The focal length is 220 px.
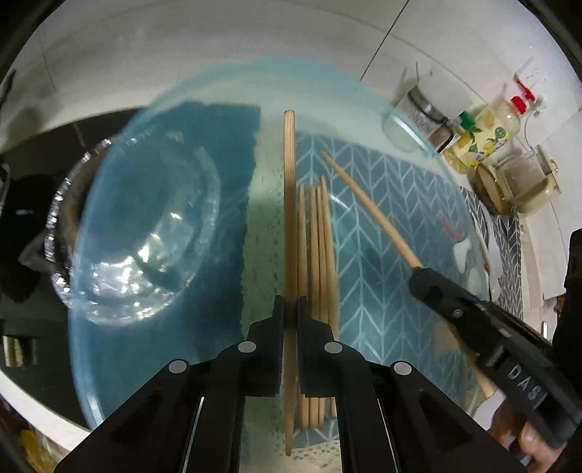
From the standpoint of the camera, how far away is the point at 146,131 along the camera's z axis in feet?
0.661

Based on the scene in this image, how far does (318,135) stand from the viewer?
0.259 meters

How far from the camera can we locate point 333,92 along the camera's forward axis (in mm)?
298

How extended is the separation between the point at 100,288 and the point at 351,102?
427mm

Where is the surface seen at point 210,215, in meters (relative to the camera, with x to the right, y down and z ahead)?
(-0.072, -0.027, 0.191)

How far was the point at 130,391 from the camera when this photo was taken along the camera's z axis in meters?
0.128

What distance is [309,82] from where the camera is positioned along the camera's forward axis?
0.284m

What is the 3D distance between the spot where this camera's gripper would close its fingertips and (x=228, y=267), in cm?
7.5

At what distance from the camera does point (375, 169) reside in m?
0.271

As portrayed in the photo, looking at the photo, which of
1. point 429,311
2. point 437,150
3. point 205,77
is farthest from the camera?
point 437,150

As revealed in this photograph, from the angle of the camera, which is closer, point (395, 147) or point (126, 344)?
point (126, 344)

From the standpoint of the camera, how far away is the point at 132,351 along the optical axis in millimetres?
140

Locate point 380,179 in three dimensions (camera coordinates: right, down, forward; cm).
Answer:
(11.9, -8.8, 26.9)

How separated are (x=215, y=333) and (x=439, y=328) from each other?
0.846 ft

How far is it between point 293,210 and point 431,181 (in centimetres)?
30.1

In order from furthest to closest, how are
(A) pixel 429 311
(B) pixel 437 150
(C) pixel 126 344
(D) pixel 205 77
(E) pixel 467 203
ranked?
(E) pixel 467 203, (B) pixel 437 150, (D) pixel 205 77, (A) pixel 429 311, (C) pixel 126 344

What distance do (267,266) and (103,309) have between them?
0.160 metres

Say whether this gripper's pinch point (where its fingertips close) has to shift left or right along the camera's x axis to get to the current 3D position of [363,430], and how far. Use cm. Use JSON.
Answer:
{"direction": "right", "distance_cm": 1.9}

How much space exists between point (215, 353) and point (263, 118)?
0.263 m

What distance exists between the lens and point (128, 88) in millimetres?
229

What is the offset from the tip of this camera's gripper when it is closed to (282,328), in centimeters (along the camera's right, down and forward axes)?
(-0.3, -0.1, -4.2)

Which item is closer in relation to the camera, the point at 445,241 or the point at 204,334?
the point at 204,334

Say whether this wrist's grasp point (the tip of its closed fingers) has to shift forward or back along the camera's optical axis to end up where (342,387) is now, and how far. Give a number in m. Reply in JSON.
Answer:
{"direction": "back", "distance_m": 0.075}

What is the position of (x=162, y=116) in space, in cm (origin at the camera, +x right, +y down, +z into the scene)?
(-16.2, -16.4, 21.6)

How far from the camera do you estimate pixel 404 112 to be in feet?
0.870

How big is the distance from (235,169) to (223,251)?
0.084 metres
